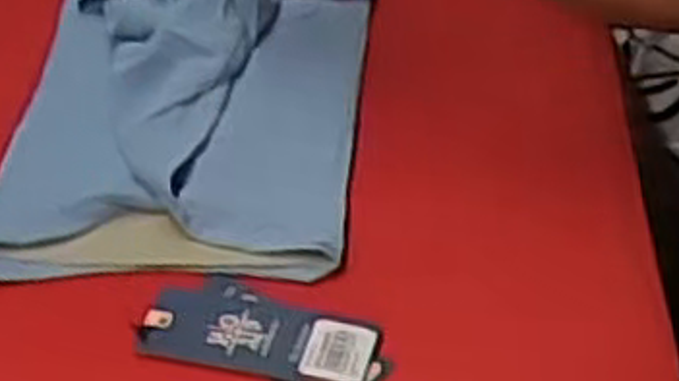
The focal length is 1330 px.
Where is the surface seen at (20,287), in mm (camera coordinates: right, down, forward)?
(-170, 51, 724)

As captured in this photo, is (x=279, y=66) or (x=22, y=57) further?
(x=22, y=57)

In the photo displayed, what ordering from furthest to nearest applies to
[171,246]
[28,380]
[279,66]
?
[279,66], [171,246], [28,380]

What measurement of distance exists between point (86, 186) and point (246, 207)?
96 millimetres

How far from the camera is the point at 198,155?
2.553ft

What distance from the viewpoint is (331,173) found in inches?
30.77

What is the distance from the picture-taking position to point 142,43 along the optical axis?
84.8 cm

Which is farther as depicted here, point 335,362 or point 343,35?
point 343,35

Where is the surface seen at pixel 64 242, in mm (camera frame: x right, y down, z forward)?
(-151, 29, 744)

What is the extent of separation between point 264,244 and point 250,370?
0.09 meters

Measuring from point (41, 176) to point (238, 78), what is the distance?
13.6 centimetres

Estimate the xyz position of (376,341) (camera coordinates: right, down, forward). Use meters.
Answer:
(0.019, 0.077, 0.679)

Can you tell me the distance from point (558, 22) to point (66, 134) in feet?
1.03

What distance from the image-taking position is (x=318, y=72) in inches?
33.63

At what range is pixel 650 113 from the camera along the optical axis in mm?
908

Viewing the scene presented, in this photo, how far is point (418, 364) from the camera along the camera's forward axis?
671 mm

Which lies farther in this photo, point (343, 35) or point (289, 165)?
point (343, 35)

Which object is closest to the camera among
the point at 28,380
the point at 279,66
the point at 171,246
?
the point at 28,380

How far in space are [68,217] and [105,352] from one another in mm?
109

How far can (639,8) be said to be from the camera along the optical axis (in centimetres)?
73.8

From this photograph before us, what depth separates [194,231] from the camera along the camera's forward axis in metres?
0.75

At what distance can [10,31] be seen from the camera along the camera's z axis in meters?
0.98

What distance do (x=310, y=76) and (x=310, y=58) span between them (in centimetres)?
2.0
